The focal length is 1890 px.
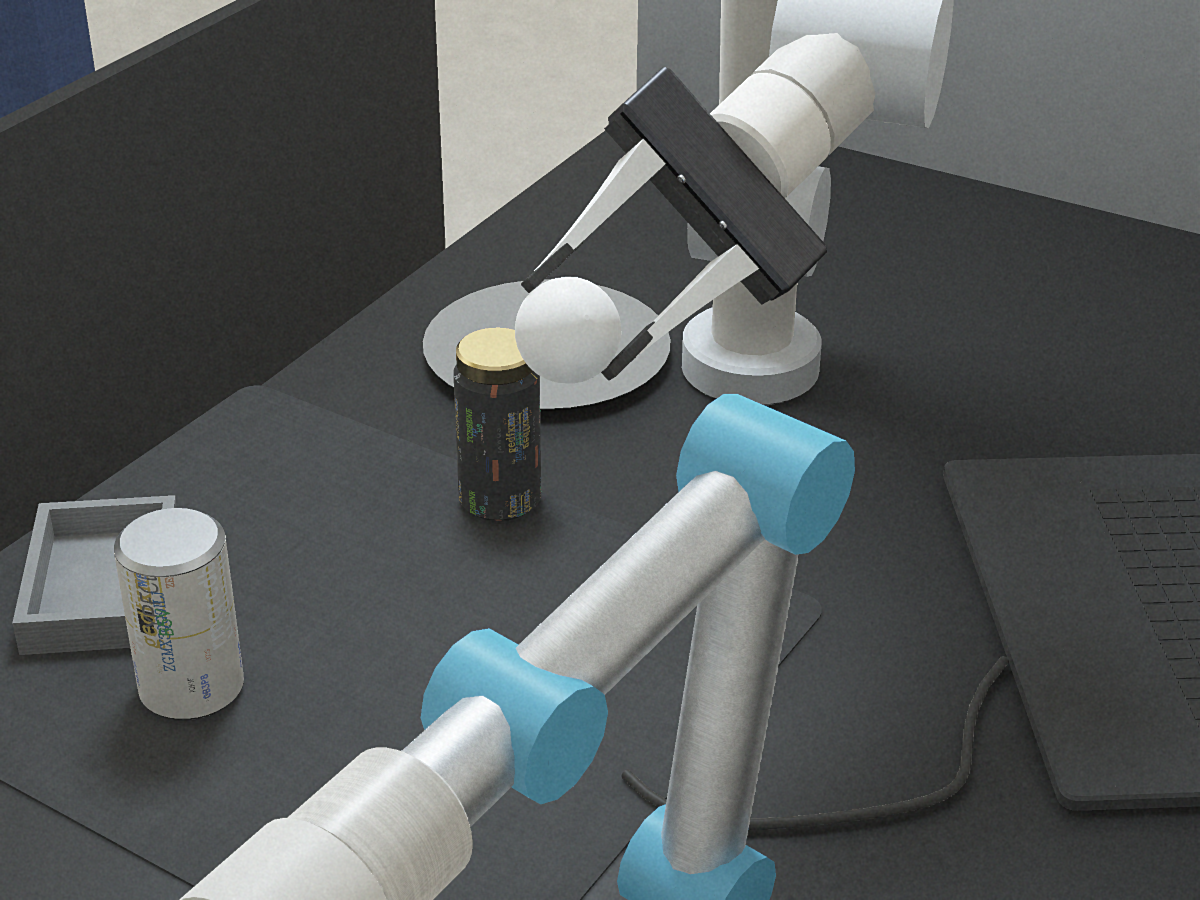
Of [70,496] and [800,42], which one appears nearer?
[800,42]

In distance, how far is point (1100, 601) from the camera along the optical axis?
4.167 feet

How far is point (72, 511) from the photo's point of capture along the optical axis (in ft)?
4.33

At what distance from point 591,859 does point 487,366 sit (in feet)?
1.17

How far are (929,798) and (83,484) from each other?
0.96 metres

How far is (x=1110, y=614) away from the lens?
4.130ft

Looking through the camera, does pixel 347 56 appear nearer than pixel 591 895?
No

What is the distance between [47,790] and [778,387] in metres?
0.64

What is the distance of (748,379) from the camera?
1.47 meters

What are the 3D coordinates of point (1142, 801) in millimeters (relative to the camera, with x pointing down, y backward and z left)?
(209, -1122, -322)

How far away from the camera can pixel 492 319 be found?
1579 mm

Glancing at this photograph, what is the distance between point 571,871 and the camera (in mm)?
1081

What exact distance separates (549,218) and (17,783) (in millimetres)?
796

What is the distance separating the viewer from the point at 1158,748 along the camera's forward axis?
45.41 inches

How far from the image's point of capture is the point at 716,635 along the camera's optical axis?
0.86m

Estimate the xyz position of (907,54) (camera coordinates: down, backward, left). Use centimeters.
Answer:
(-22.2, -106.1, -17.3)
